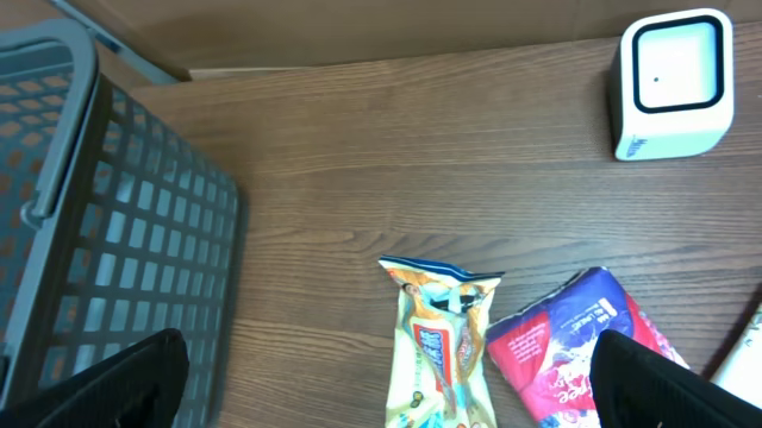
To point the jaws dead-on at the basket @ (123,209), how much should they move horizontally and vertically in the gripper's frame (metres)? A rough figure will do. left 0.22 metres, down 0.07 metres
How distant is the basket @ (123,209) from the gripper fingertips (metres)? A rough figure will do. about 0.33 metres
